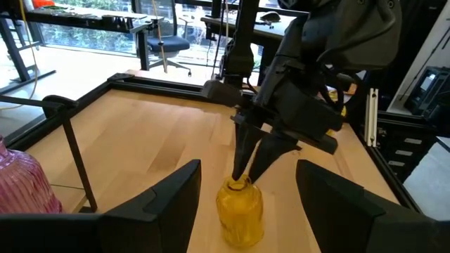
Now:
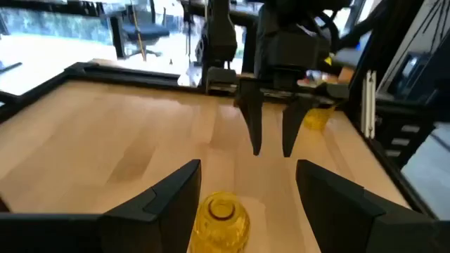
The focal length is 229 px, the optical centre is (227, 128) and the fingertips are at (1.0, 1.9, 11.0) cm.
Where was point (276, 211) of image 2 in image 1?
[284, 201]
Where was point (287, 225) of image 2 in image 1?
[293, 212]
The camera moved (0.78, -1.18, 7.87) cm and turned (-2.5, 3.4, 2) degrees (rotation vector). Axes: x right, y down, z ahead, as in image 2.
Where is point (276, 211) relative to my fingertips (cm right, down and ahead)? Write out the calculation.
Match in image 1: (284, 201)
Lens distortion: small
With the camera's turn undone = (284, 201) rotated by (2.5, -3.4, -2) degrees = (271, 188)
Parallax in y = 188 - 211 = -23 px
Pixels from centre = 188 - 128 = 60 px
Depth = (focal length * move down - pixels from centre * move ahead) / parallax = (229 * (-1.18) - 60 * 7.87) / (-23) = (-270.22 - 472.2) / (-23) = -742.42 / (-23) = 32.3 cm
Right of the camera: about 7.1 cm
Down from the camera: about 11.8 cm
From the fingertips = (right, down, depth) - fingertips = (7.1, 11.8, 32.3) - (1.0, 1.9, 11.0) = (6.1, 9.9, 21.3) cm
Is that point where the fingertips would close? no
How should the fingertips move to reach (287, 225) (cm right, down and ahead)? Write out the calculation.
Match in image 1: (293, 212)
Lens distortion: small
With the camera's turn undone = (293, 212) rotated by (2.5, -3.4, -2) degrees = (280, 198)
Parallax in y = 198 - 225 = -27 px
Pixels from centre = 198 - 128 = 70 px
Depth = (focal length * move down - pixels from centre * move ahead) / parallax = (229 * (-1.18) - 70 * 7.87) / (-27) = (-270.22 - 550.9) / (-27) = -821.12 / (-27) = 30.4 cm
Right of the camera: about 8.2 cm
Down from the camera: about 12.9 cm
From the fingertips = (right, down, depth) - fingertips = (8.2, 12.9, 30.4) - (1.0, 1.9, 11.0) = (7.2, 11.0, 19.4) cm
Is that point where the fingertips would close? no
